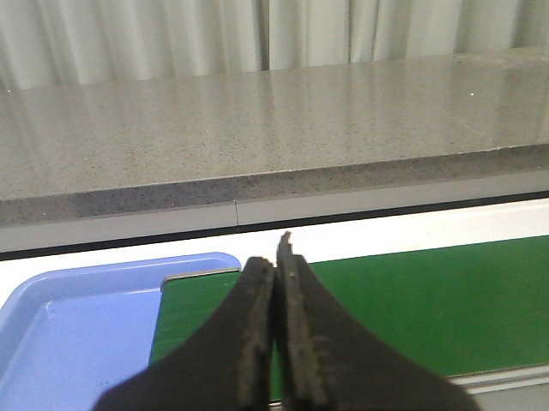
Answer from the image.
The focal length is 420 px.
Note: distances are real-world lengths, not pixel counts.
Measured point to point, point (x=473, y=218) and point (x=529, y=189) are 4 in apart.
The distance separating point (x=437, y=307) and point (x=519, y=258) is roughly 4 in.
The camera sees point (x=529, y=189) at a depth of 25 in.
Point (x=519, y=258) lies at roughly 16 in from the camera.
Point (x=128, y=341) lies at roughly 18 in from the camera.
